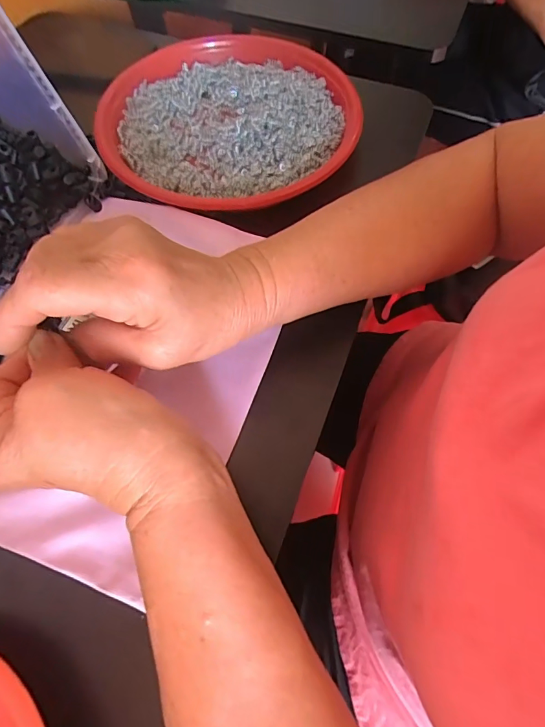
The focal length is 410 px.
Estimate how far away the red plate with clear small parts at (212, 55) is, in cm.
38.6
